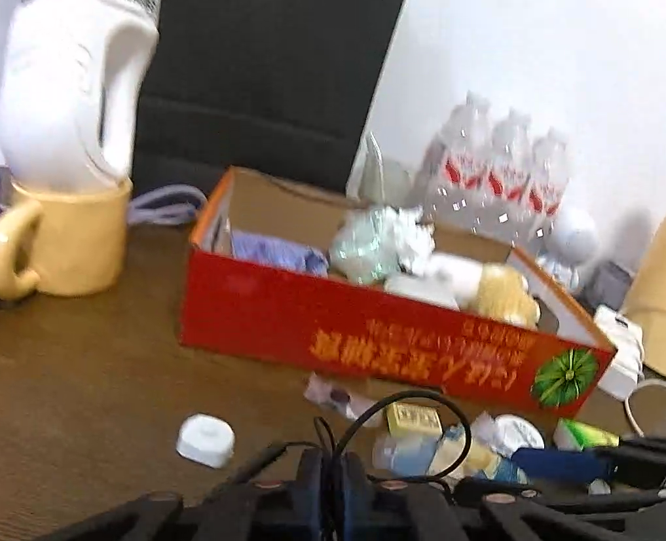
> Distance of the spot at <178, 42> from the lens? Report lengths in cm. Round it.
46 centimetres
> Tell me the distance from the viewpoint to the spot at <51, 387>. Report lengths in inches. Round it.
9 inches
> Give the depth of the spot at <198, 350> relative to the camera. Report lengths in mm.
312 millimetres
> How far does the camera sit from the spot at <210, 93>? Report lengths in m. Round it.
0.48 metres
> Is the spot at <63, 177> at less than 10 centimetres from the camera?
no
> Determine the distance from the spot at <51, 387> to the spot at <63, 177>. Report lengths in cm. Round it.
14 centimetres
